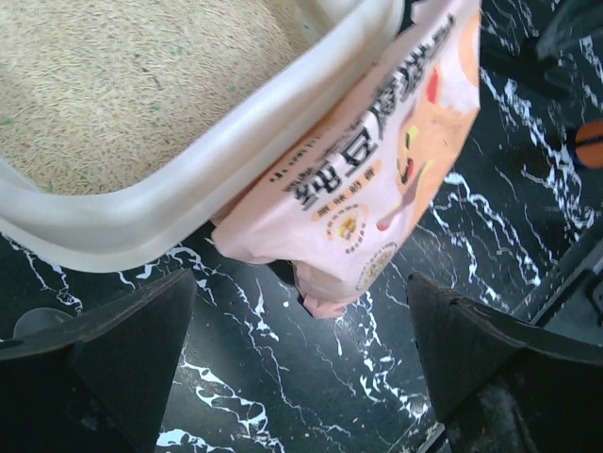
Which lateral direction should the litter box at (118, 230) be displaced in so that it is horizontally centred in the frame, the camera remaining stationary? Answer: right
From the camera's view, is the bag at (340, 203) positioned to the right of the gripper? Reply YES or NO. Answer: YES
